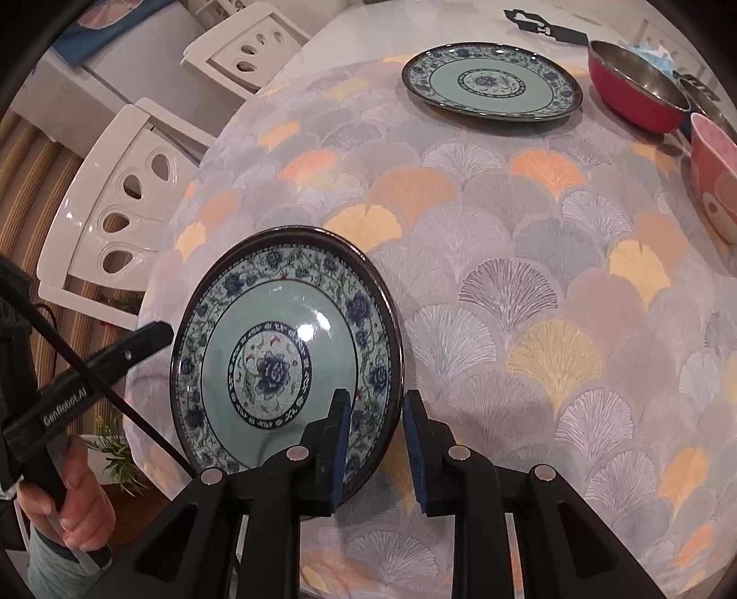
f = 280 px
The photo places the spot at pixel [298, 282] at a depth of 6.5 inches.
Looking through the camera, the spot at pixel [497, 97] is about 6.8 inches away.
The spot at pixel [556, 442] sits 4.5 inches from the camera.
A string stretched from the spot at pixel [298, 282] to the spot at pixel [259, 215] would measure 3.8 inches.
The depth gap between the spot at pixel [287, 404] and the farther spot at pixel [259, 215] is 2.4 inches.
From the spot at pixel [497, 97] to the spot at pixel [526, 148] it is 2.9 inches.
From the look of it, the spot at pixel [526, 148] is 6.1 inches from the camera.
The spot at pixel [483, 368] lies at roughly 5.4 inches from the camera.
